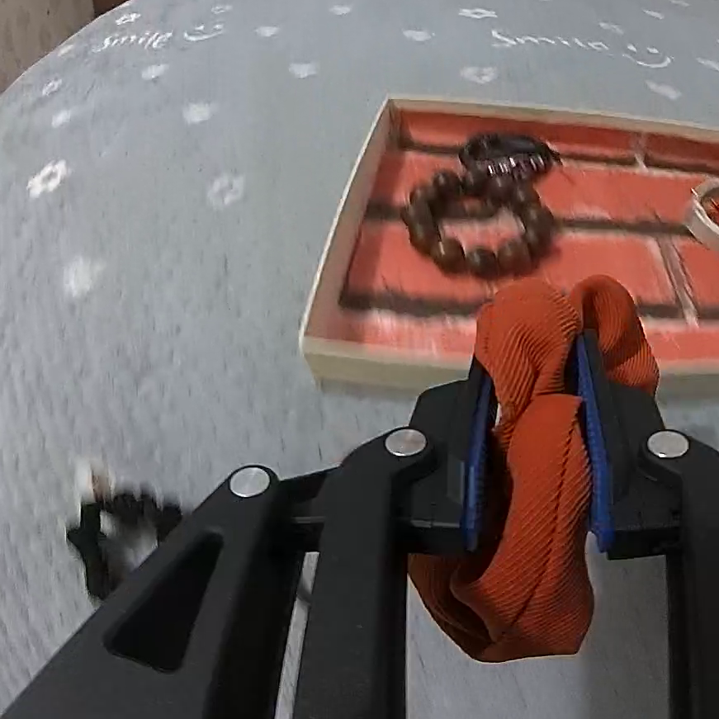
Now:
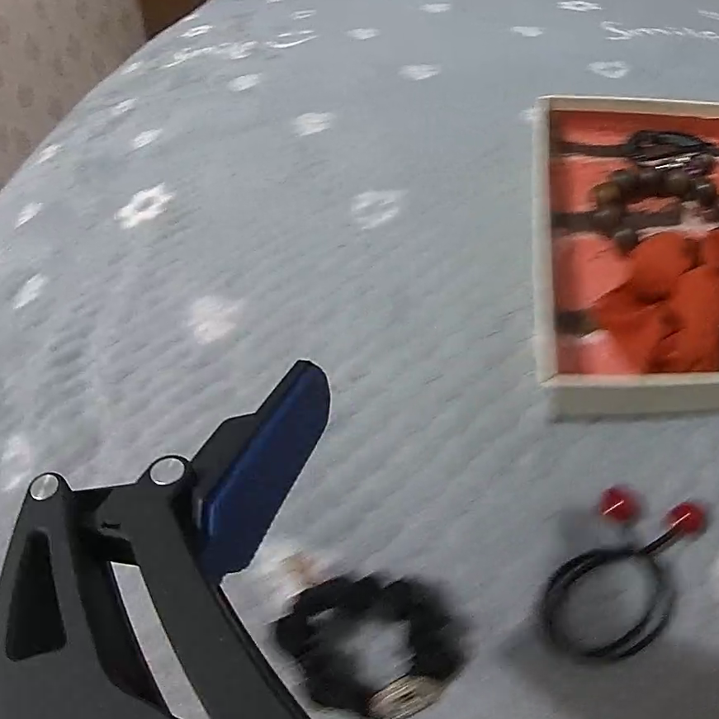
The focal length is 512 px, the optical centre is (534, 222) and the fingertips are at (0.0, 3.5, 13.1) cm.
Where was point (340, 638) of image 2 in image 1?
[123, 549]
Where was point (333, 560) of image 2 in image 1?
[124, 479]
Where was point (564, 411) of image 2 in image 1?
[321, 375]
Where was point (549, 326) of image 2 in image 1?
[328, 299]
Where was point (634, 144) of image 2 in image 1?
[470, 145]
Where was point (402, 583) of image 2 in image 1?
[175, 507]
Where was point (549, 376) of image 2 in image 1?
[308, 340]
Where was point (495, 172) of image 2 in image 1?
[334, 163]
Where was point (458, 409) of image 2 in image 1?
[245, 366]
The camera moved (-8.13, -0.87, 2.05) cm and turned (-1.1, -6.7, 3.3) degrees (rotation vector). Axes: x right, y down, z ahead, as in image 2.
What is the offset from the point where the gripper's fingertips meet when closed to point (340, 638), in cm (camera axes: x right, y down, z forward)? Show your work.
Same point in image 1: (123, 549)
Lens distortion: too large to triangulate
Estimated depth: about 13.6 cm
Right of the camera: about -7.5 cm
Down from the camera: about 16.0 cm
From the fingertips = (right, down, depth) - fingertips = (-7.5, 16.0, 13.6) - (0.0, 3.5, 13.1) = (-7.5, 12.5, 0.5) cm
Between the fingers? no
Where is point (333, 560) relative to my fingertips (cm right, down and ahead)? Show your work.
Same point in image 1: (124, 479)
Lens distortion: too large to triangulate
Estimated depth: about 16.2 cm
Right of the camera: about -8.2 cm
Down from the camera: about 13.7 cm
From the fingertips = (right, down, depth) - fingertips = (-8.2, 13.7, 16.2) - (0.0, 3.5, 13.1) = (-8.2, 10.2, 3.1) cm
Between the fingers? no
